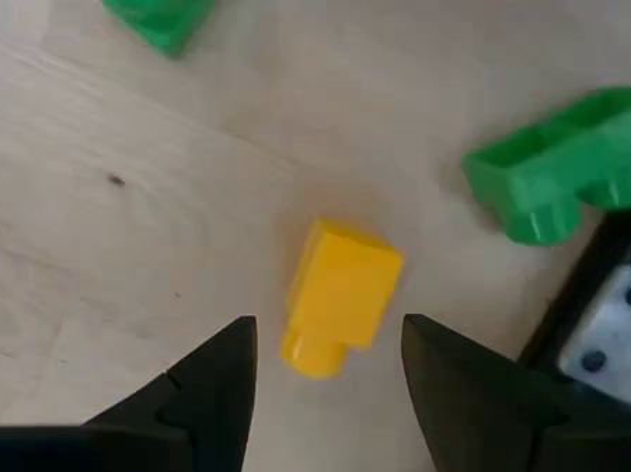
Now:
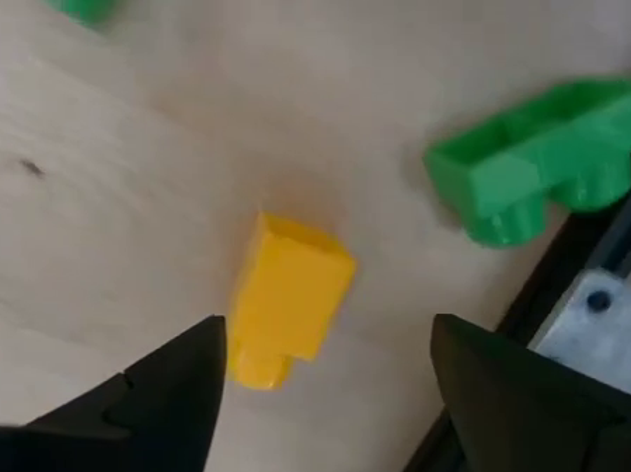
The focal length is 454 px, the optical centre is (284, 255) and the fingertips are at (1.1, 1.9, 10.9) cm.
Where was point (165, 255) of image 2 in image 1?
[231, 257]
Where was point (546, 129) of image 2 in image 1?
[576, 134]
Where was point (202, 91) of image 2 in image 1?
[265, 111]
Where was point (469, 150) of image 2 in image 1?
[505, 155]
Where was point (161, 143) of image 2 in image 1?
[230, 159]
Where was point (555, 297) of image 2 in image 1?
[593, 291]
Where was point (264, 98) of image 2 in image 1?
[319, 116]
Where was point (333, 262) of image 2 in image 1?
[382, 260]
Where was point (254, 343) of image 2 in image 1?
[311, 332]
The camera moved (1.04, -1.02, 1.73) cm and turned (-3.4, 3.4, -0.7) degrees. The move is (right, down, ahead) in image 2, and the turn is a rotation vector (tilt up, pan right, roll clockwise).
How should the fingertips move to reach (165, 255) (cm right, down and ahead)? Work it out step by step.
Match in image 1: (231, 257)
Lens distortion: small
With the camera's turn undone = (231, 257) rotated by (3.4, -3.4, 0.7) degrees = (204, 229)
Parallax in x = 204 - 165 = 39 px
Pixels from centre = 204 - 284 = -80 px
Depth = (focal length · move right - pixels from centre · move ahead) / parallax = (454 · 1.04 - (-80) · 1.73) / 39 = (472.16 - (-138.4)) / 39 = 610.56 / 39 = 15.7 cm
Right of the camera = (x - centre x) · depth / focal length = (165 - 284) · 15.7 / 454 = -4.1 cm
Down from the camera = (y - centre y) · depth / focal length = (255 - 255) · 15.7 / 454 = 0.0 cm
Offset = (right, down, depth) - fingertips = (-4.1, 0.0, 15.7) - (1.1, 1.9, 10.9) = (-5.2, -1.9, 4.8) cm
Between the fingers? no
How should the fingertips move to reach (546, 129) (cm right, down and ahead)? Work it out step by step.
Match in image 1: (576, 134)
Lens distortion: small
With the camera's turn undone = (576, 134) rotated by (3.4, -3.4, 0.7) degrees = (545, 113)
Parallax in y = 113 - 129 = -16 px
Pixels from centre = 113 - 255 = -142 px
Depth = (focal length · move down - pixels from centre · move ahead) / parallax = (454 · (-1.02) - (-142) · 1.73) / (-16) = (-463.08 - (-245.66)) / (-16) = -217.42 / (-16) = 13.6 cm
Right of the camera = (x - centre x) · depth / focal length = (546 - 284) · 13.6 / 454 = 7.8 cm
Down from the camera = (y - centre y) · depth / focal length = (129 - 255) · 13.6 / 454 = -3.8 cm
Offset = (right, down, depth) - fingertips = (7.8, -3.8, 13.6) - (1.1, 1.9, 10.9) = (6.7, -5.7, 2.7) cm
Between the fingers? no
